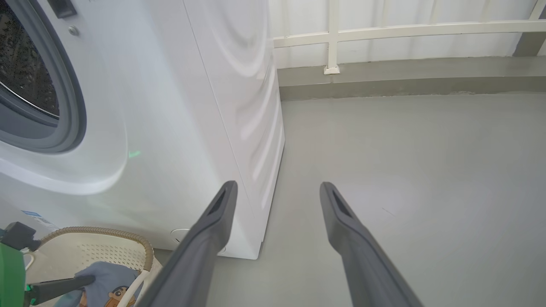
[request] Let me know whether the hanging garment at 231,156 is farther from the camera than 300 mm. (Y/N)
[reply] Hanging garment not visible
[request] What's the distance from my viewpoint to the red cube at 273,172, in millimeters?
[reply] Not visible
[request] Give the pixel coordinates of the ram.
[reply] Not found
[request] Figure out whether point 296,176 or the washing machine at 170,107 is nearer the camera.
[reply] The washing machine at 170,107
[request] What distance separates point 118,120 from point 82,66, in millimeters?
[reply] 56 mm
